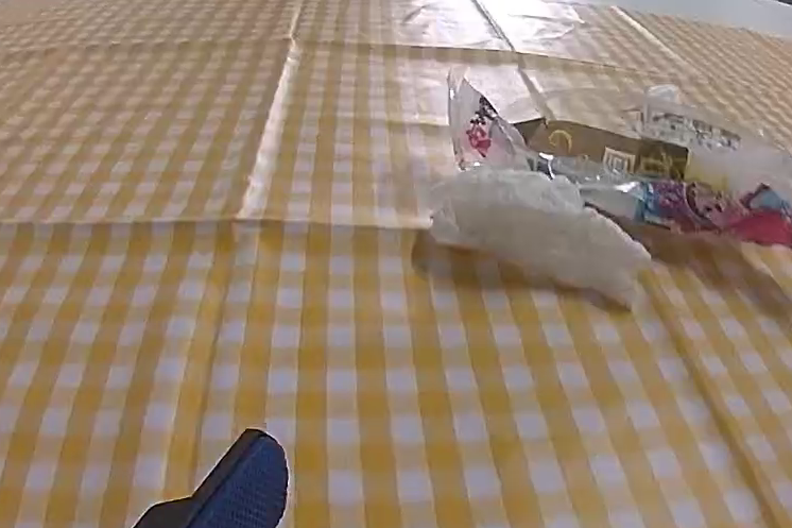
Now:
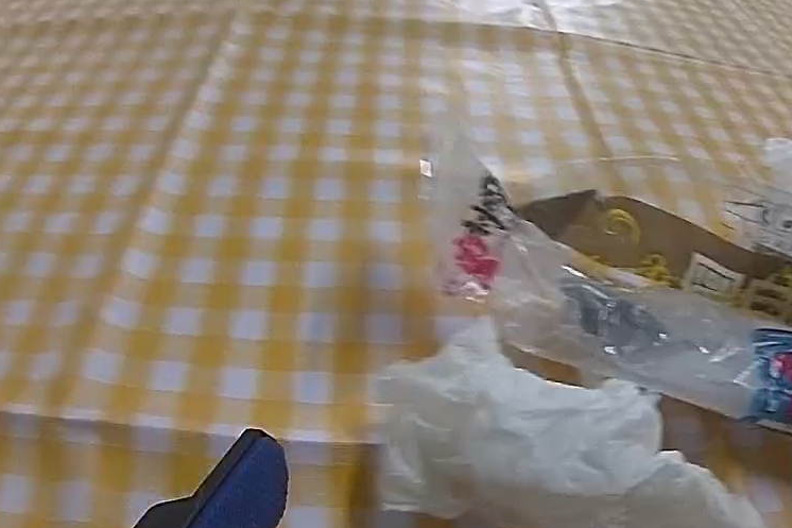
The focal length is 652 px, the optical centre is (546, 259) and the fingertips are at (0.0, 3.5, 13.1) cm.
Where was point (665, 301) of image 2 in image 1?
[586, 165]
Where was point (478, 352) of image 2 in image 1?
[482, 169]
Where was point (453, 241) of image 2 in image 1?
[464, 132]
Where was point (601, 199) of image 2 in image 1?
[548, 123]
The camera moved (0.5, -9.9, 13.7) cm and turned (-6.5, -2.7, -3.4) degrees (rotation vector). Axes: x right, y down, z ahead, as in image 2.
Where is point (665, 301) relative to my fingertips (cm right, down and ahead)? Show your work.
Same point in image 1: (586, 165)
Lens distortion: small
Without the rotation = (586, 165) rotated by (6.5, 2.7, 3.4) degrees = (626, 91)
Disparity in y = 91 - 301 = -210 px
Pixels from centre = 91 - 259 = -168 px
Depth = (focal length * move down - pixels from centre * move ahead) / disparity = (652 * (-9.9) - (-168) * 13.7) / (-210) = (-6454.8 - (-2301.6)) / (-210) = -4153.2 / (-210) = 19.8 cm
Right of the camera = (x - centre x) * depth / focal length = (665 - 546) * 19.8 / 652 = 3.6 cm
Down from the camera = (y - centre y) * depth / focal length = (301 - 259) * 19.8 / 652 = 1.3 cm
From the fingertips = (right, down, depth) - fingertips = (3.6, 1.3, 19.8) - (0.0, 3.5, 13.1) = (3.6, -2.2, 6.7) cm
Between the fingers? no
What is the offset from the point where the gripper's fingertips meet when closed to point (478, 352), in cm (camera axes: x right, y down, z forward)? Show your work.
Same point in image 1: (482, 169)
Lens distortion: small
Without the rotation = (482, 169) rotated by (6.5, 2.7, 3.4) degrees = (520, 90)
Disparity in y = 90 - 352 = -262 px
Pixels from centre = 90 - 259 = -169 px
Depth = (focal length * move down - pixels from centre * move ahead) / disparity = (652 * (-9.9) - (-169) * 13.7) / (-262) = (-6454.8 - (-2315.3)) / (-262) = -4139.5 / (-262) = 15.8 cm
Right of the camera = (x - centre x) * depth / focal length = (478 - 546) * 15.8 / 652 = -1.6 cm
Down from the camera = (y - centre y) * depth / focal length = (352 - 259) * 15.8 / 652 = 2.3 cm
From the fingertips = (right, down, depth) - fingertips = (-1.6, 2.3, 15.8) - (0.0, 3.5, 13.1) = (-1.6, -1.2, 2.7) cm
Between the fingers? no
